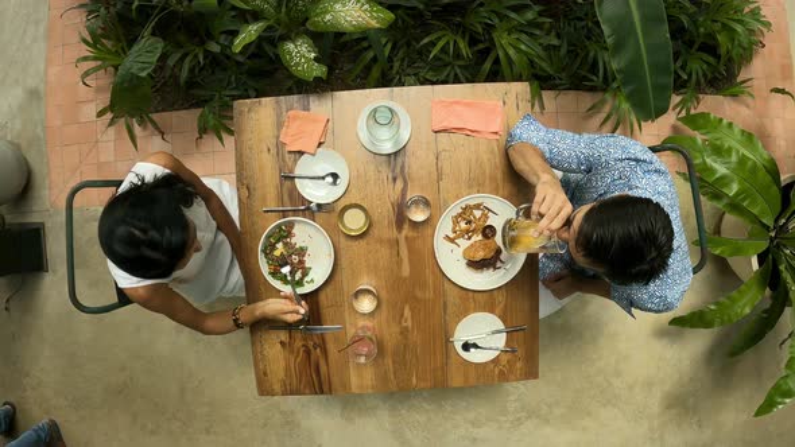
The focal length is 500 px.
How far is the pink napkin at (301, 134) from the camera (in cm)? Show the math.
Edges: (280, 131), (326, 131)
True size parallel to the image plane ≈ 16.2 cm
Apparent size = 326 − 280 = 46 px
Depth = focal length × true size ÷ apparent size = 500 × 16.2 ÷ 46 = 176.1 cm
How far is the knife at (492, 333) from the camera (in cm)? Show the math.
Edges: (450, 340), (526, 327)
True size parallel to the image plane ≈ 28.1 cm
Apparent size = √((526 − 450)² + (340 − 327)²) = 77 px
Depth = focal length × true size ÷ apparent size = 500 × 28.1 ÷ 77 = 182.5 cm
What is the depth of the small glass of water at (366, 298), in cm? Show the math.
Edges: (364, 284), (364, 314)
True size parallel to the image plane ≈ 10.7 cm
Apparent size = 314 − 284 = 30 px
Depth = focal length × true size ÷ apparent size = 500 × 10.7 ÷ 30 = 178.3 cm
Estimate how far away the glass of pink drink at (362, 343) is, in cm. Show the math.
Edges: (363, 322), (363, 364)
True size parallel to the image plane ≈ 14.9 cm
Apparent size = 364 − 322 = 42 px
Depth = focal length × true size ÷ apparent size = 500 × 14.9 ÷ 42 = 177.4 cm
